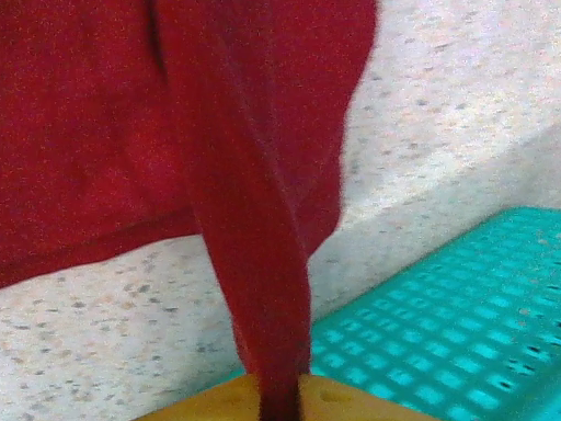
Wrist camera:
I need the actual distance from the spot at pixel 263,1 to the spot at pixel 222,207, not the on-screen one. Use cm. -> 6.6 centimeters.
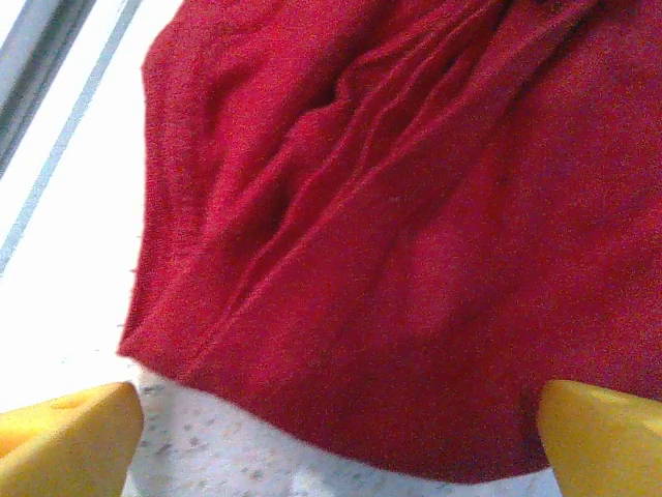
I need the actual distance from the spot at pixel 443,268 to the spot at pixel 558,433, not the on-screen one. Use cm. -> 4.4 centimeters.
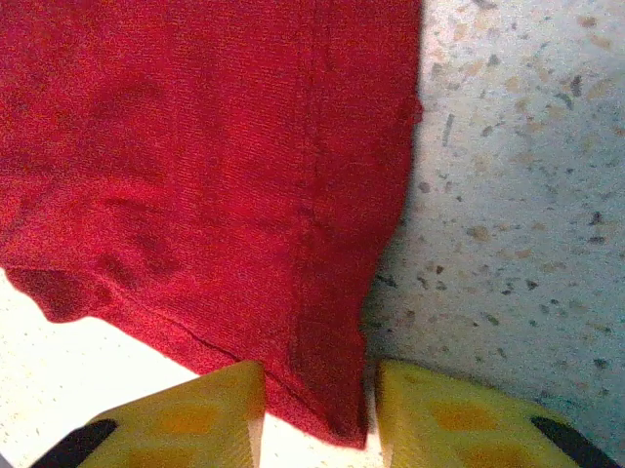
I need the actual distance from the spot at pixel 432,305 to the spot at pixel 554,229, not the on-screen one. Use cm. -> 2.8 centimeters.
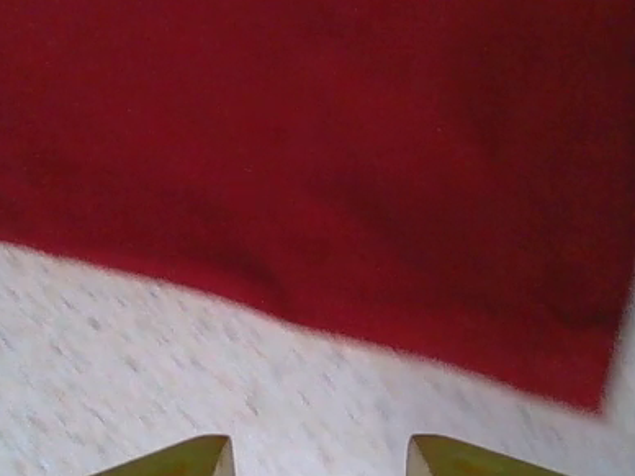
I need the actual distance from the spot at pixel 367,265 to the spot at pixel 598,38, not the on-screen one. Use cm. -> 9.6 centimeters.
